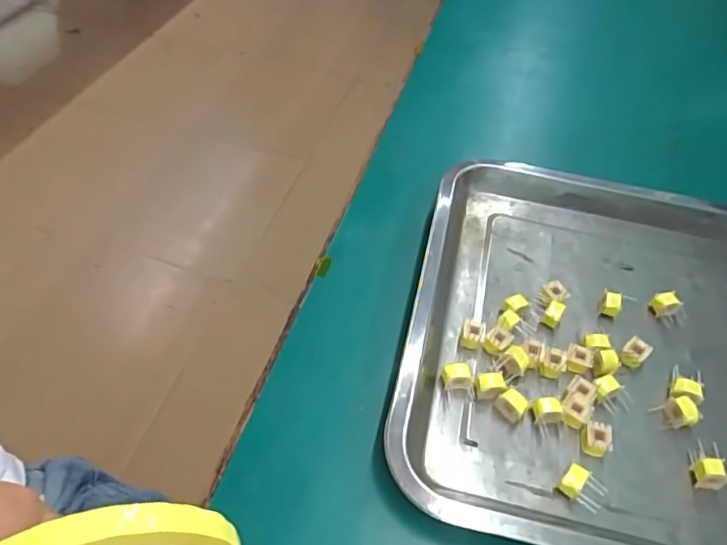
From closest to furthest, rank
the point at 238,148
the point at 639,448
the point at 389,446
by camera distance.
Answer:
the point at 389,446, the point at 639,448, the point at 238,148

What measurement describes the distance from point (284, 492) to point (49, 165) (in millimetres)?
1713

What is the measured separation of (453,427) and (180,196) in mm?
1599

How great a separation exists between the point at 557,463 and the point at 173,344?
106.9cm

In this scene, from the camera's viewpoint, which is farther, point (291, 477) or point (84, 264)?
point (84, 264)

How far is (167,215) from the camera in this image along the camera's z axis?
1.655 m

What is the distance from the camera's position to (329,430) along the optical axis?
0.306m

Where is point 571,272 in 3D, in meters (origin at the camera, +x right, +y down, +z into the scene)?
(0.153, 0.000, 0.396)

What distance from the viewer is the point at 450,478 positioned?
29.3 centimetres

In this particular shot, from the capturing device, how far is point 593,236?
1.365 ft

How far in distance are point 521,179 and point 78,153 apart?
161.8 centimetres

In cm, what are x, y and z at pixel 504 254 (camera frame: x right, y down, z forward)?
(10.5, -1.4, 40.2)

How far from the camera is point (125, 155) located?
67.90 inches

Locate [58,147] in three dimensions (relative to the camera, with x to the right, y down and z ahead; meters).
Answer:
(-0.937, -0.384, 1.655)

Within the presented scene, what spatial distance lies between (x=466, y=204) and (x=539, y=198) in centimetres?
6.0

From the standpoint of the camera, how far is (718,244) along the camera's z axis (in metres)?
0.414

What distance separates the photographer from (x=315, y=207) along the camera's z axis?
1.725 m

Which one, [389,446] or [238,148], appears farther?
[238,148]

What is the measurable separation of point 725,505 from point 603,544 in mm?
89

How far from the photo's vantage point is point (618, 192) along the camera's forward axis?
42.3 cm

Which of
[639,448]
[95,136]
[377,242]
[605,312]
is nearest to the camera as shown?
[639,448]

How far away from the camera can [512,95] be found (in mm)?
587

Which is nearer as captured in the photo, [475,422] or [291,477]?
[291,477]
